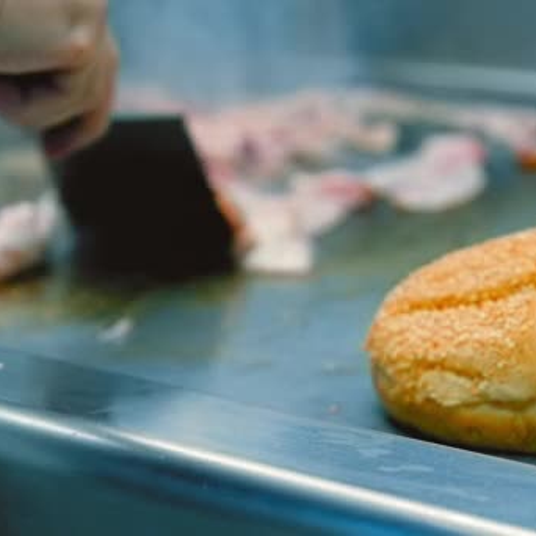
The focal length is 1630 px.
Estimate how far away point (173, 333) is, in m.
0.888
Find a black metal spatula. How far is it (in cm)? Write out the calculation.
Location: (143, 202)
Opposite edges: (85, 149), (221, 270)
Size in the image = √((221 − 85)² + (270 − 149)²) = 182 px
Real size ≈ 11.5 cm
Depth = focal length × real size / size in the image = 1630 × 11.5 / 182 = 103.0 cm
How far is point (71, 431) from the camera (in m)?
0.675
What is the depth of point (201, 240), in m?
1.028
